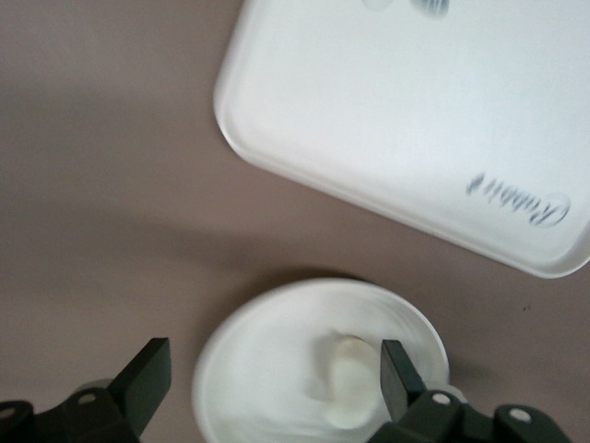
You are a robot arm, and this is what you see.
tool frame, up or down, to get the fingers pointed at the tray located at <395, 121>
up
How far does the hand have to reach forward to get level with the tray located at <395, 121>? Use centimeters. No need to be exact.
9 cm
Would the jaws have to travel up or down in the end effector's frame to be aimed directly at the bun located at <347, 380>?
down
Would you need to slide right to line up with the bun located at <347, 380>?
yes
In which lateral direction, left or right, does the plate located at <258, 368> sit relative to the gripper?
left
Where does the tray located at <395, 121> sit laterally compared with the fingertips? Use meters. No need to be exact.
right 0.08 m
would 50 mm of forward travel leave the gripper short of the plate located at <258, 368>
yes
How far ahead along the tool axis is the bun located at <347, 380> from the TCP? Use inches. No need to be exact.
5 in
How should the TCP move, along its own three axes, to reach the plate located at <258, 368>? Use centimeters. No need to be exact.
left 2 cm / down 7 cm / forward 12 cm
